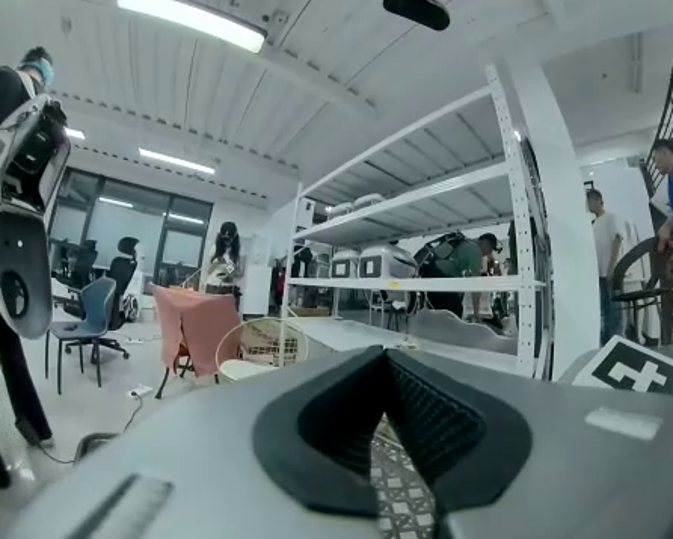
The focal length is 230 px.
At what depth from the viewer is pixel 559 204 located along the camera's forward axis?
2.457 ft

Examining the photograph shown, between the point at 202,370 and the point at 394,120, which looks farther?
the point at 394,120

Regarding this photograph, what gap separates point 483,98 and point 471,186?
434 mm

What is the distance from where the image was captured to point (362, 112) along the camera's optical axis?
1.94m

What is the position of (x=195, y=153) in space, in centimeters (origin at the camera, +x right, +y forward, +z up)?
(-230.8, 312.3, 173.9)

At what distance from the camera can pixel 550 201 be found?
2.567 ft

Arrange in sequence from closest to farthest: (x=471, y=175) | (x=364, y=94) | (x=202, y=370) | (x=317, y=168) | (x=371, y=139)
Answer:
(x=471, y=175) → (x=202, y=370) → (x=364, y=94) → (x=371, y=139) → (x=317, y=168)

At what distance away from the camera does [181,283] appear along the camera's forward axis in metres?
4.36

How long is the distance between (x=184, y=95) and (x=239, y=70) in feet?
2.85

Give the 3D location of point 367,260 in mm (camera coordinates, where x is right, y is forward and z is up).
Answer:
(202, 1490, 58)

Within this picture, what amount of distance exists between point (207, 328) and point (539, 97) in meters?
2.54

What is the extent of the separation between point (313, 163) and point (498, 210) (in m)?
3.00

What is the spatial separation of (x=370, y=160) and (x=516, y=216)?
1056 millimetres

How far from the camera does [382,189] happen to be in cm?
181.8

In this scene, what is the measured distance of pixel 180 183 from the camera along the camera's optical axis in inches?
162.79

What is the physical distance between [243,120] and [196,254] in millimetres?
3098

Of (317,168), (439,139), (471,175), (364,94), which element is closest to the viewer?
(471,175)

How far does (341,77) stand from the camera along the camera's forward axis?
65.62 inches

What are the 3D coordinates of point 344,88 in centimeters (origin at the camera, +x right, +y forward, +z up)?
(1.9, 177.8, 172.7)

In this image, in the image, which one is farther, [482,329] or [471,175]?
[482,329]

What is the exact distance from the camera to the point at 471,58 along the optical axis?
3.771 feet

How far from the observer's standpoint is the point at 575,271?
0.69 meters
